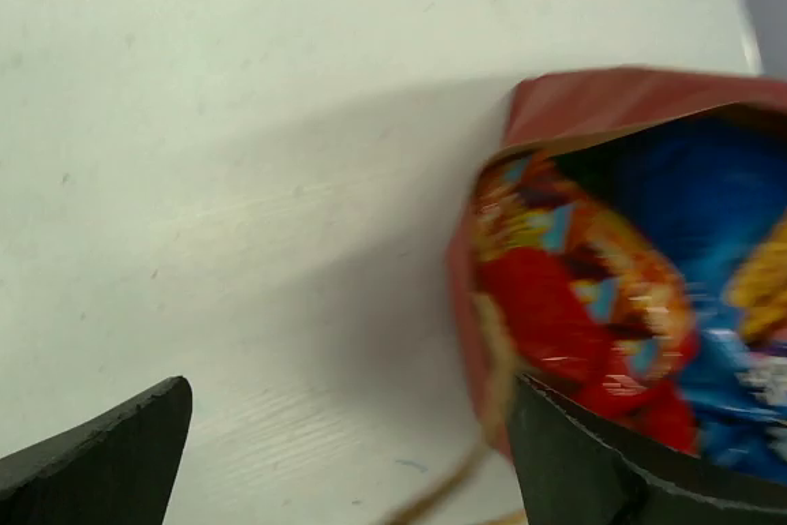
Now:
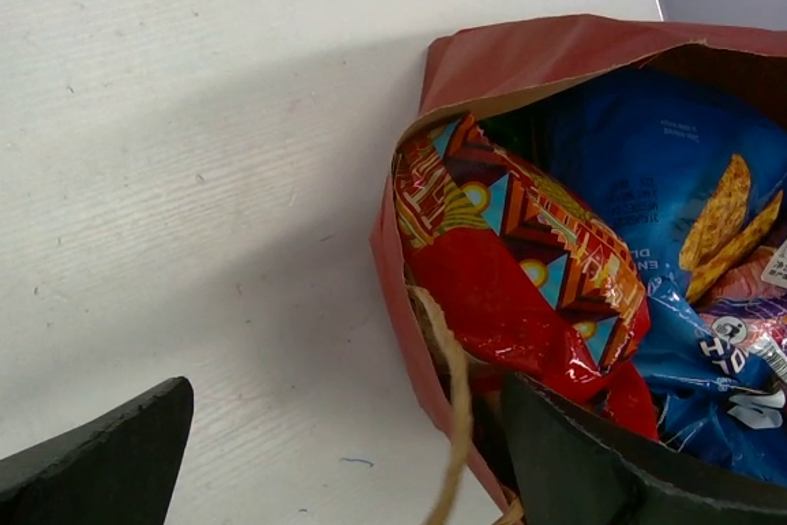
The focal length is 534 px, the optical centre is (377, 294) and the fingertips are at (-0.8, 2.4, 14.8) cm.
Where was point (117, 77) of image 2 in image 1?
[240, 100]
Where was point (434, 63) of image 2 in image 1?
[519, 102]
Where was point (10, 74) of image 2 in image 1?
[155, 95]
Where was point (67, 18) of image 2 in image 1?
[206, 50]
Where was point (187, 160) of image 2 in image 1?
[288, 175]
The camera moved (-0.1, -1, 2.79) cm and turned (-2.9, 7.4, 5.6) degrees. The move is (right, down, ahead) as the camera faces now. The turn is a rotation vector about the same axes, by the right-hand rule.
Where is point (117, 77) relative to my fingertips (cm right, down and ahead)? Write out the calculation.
Match in image 1: (240, 100)
Lens distortion: small
Without the rotation = (240, 100) rotated by (2.9, -7.4, -5.6) degrees = (139, 78)
Disparity in x = 139 - 117 = 22 px
Pixels from centre = 139 - 377 = -238 px
Depth = (focal length * move right - pixels from centre * move ahead) / disparity = (534 * (-0.1) - (-238) * 2.79) / 22 = (-53.4 - (-664.02)) / 22 = 610.62 / 22 = 27.8 cm
Right of the camera ~ -13.7 cm
Down from the camera ~ -11.5 cm
Offset = (right, down, depth) - fingertips = (-13.7, -11.5, 27.8) - (-0.8, 2.4, 14.8) = (-12.9, -13.9, 13.0) cm
Is that point where the fingertips would close? no
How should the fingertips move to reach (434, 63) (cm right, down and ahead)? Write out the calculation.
Match in image 1: (519, 102)
Lens distortion: small
Without the rotation = (519, 102) rotated by (2.9, -7.4, -5.6) degrees = (429, 66)
Disparity in x = 429 - 434 = -5 px, too small to triangulate
Depth ~ 34.5 cm
Right of the camera ~ 3.7 cm
Down from the camera ~ -15.1 cm
Offset = (right, down, depth) - fingertips = (3.7, -15.1, 34.5) - (-0.8, 2.4, 14.8) = (4.5, -17.5, 19.7) cm
Is that point where the fingertips would close? no
